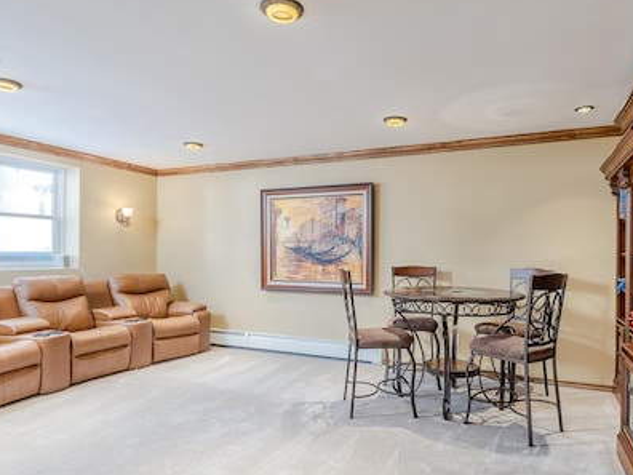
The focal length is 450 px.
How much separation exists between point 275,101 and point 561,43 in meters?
2.02

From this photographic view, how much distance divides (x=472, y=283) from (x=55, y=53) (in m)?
3.89

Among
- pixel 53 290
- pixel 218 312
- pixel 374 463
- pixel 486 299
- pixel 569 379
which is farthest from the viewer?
pixel 218 312

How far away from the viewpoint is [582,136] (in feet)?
13.4

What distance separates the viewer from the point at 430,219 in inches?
189

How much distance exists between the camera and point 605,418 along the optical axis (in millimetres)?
3179

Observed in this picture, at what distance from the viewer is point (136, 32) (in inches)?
101

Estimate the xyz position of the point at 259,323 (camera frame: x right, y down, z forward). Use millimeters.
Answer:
(-717, 1128, 5816)

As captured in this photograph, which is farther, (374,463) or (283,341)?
(283,341)

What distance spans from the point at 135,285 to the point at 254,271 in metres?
1.45

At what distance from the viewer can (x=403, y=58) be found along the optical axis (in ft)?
9.05

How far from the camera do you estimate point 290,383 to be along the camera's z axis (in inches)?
167

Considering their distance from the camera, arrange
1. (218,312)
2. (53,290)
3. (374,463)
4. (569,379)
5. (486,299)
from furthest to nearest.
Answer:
(218,312), (53,290), (569,379), (486,299), (374,463)

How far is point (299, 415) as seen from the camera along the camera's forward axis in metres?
3.38

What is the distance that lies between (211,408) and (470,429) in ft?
6.52

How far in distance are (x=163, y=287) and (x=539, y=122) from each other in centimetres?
472

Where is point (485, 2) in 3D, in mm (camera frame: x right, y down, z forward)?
(786, -1079, 2119)

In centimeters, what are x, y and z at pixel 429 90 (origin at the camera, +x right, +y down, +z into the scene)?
(82, -105, 328)

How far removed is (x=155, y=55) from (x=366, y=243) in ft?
9.65

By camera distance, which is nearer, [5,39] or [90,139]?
[5,39]

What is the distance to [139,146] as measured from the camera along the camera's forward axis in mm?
5214

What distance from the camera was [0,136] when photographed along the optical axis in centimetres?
484

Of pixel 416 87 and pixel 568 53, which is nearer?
pixel 568 53
